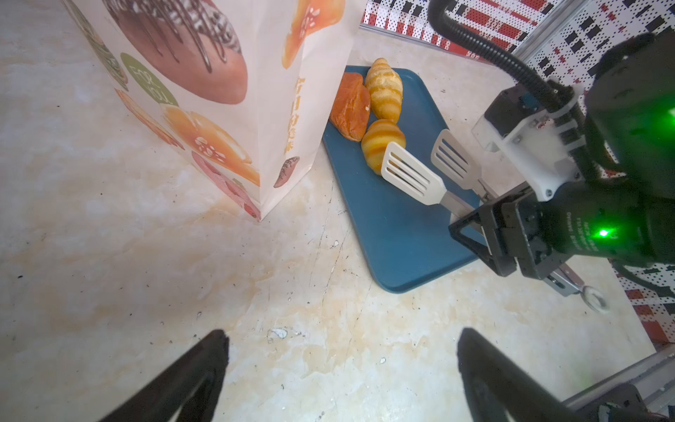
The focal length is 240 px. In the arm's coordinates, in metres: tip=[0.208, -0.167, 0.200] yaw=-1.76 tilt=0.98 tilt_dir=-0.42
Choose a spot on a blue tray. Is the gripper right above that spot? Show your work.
Blue tray: at (402, 234)
Going straight down, the gripper lands at: (283, 341)
Offset right in the image ≈ 0.159 m
Offset up in the image ≈ 0.129 m
Image right, in the arm's axes = (cos(yaw), sin(yaw)) = (cos(-1.76), sin(-1.76)) = (-0.188, -0.982)
Image up, in the arm's axes = (-sin(yaw), cos(yaw)) = (0.982, -0.188)
Move = offset right × image right + offset up × image up = 0.159 × (-0.188, -0.982) + 0.129 × (0.982, -0.188) = (0.097, -0.180) m
New position = tip + move = (0.208, -0.167) + (0.097, -0.180) = (0.305, -0.347) m
Distance to move = √(0.097² + (-0.180)²) = 0.204 m
Lined up (within 0.02 m)? 0.204 ≥ 0.02, so no
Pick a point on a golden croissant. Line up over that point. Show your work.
Golden croissant: at (384, 91)
Going straight down, the gripper lands at: (283, 341)
Offset right in the image ≈ 0.126 m
Offset up in the image ≈ 0.350 m
Image right, in the arm's axes = (cos(yaw), sin(yaw)) = (cos(-1.76), sin(-1.76)) = (-0.188, -0.982)
Image up, in the arm's axes = (-sin(yaw), cos(yaw)) = (0.982, -0.188)
Move = offset right × image right + offset up × image up = 0.126 × (-0.188, -0.982) + 0.350 × (0.982, -0.188) = (0.320, -0.190) m
New position = tip + move = (0.208, -0.167) + (0.320, -0.190) = (0.528, -0.357) m
Distance to move = √(0.320² + (-0.190)²) = 0.372 m
Lined up before moving (within 0.02 m)? 0.372 ≥ 0.02, so no
